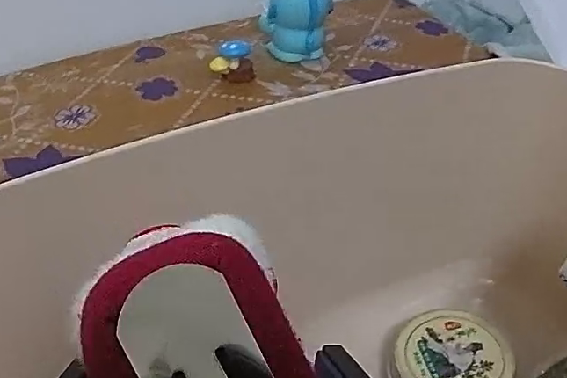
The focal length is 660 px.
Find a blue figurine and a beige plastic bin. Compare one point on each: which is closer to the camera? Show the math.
Blue figurine: at (299, 5), depth ≈ 45.5 cm
Beige plastic bin: at (392, 199), depth ≈ 26.1 cm
Comparison: 26.1 < 45.5
Answer: beige plastic bin
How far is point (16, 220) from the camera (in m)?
0.19
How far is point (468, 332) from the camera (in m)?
0.26
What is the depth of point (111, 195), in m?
0.20
